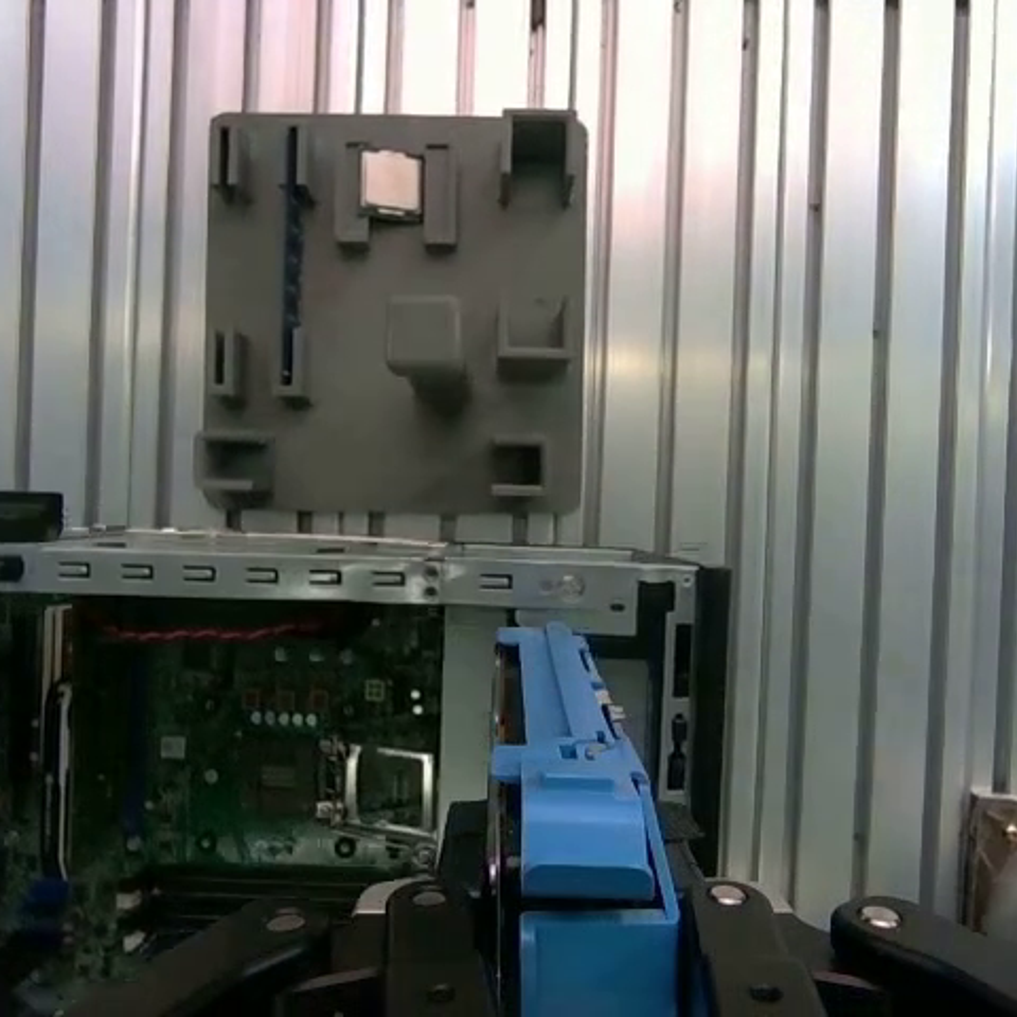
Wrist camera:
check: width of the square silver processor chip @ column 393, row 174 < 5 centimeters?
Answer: Yes.
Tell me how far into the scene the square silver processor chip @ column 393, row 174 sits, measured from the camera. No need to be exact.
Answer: 45 centimeters.
